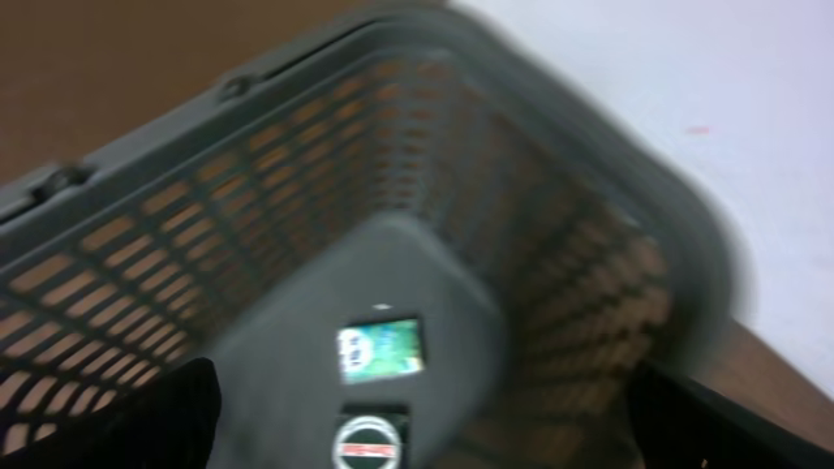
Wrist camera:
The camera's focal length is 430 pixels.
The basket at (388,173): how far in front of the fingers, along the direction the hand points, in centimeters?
The forward distance from the fingertips along the tool axis to the basket at (388,173) is 34.7 centimeters.

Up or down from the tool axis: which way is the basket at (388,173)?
To aim directly at the basket at (388,173), the end effector must shift, in its own frame, down.

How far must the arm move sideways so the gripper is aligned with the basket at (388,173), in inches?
Measured left/right from the fingertips, the basket at (388,173) sits 1.3 inches to the left.

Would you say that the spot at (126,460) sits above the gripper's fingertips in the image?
No.

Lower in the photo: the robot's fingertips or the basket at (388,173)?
The robot's fingertips are lower in the photo.

